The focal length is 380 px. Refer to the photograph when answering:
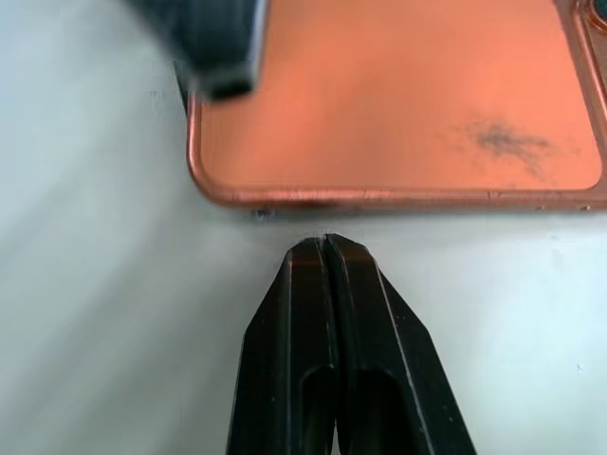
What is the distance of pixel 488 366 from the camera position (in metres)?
0.101

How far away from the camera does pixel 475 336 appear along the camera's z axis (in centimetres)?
10.4

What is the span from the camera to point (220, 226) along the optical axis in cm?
10.5

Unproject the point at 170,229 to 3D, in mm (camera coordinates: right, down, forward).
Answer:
(-37, 1, 107)

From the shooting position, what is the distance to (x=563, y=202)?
0.112 meters

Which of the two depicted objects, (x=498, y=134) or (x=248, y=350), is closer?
(x=248, y=350)

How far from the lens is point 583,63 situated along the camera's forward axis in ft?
0.424

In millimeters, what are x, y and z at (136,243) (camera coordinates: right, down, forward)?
(-46, 5, 106)

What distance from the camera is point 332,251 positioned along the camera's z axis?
80 mm

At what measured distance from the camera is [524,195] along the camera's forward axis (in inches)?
4.34

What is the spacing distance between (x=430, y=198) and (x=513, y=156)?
3.4 cm

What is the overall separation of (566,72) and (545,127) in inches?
1.05

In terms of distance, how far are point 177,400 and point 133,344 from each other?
0.061 feet

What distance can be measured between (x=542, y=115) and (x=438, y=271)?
64 mm

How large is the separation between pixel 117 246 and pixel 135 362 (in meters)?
0.033

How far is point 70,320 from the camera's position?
98 mm

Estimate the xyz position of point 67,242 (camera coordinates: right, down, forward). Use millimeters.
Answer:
(-66, 4, 106)

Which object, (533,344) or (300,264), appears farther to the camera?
(533,344)

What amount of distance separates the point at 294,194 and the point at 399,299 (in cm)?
3.8

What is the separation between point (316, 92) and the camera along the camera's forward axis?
106 mm

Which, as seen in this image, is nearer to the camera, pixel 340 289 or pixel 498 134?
pixel 340 289
